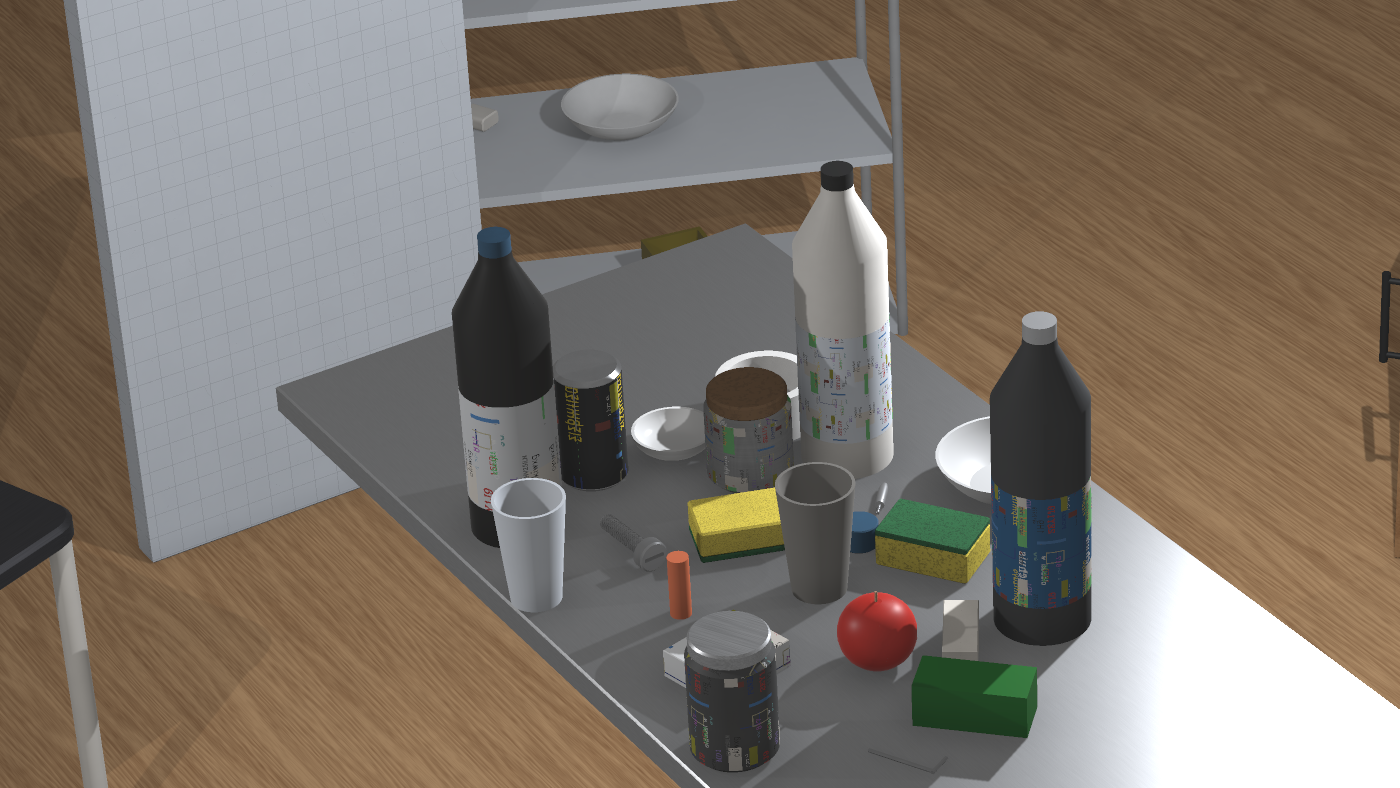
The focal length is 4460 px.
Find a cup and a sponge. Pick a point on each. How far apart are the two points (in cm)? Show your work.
Cup: pixel (816, 528), depth: about 398.8 cm
Sponge: pixel (736, 525), depth: about 409.9 cm
Gap across the image: about 7.1 cm
Depth gap = 409.9 - 398.8 = 11.1 cm
Straight-line distance = sqrt(gap across the image^2 + depth gap^2) = sqrt(7.1^2 + 11.1^2) = 13.2 cm
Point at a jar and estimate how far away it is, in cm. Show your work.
Position in the image: (747, 429)
Edges: (745, 367), (751, 490)
Size in pixels = sqrt((751 - 745)^2 + (490 - 367)^2) = 123 px
Real size: about 11.6 cm
Distance from the camera = focal length * real size / size in pixels = 4460 * 11.6 / 123 = 420.6 cm
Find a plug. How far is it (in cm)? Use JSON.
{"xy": [881, 497], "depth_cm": 417.0}
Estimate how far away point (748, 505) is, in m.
4.127
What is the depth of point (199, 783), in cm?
537.7
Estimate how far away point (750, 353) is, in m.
4.328
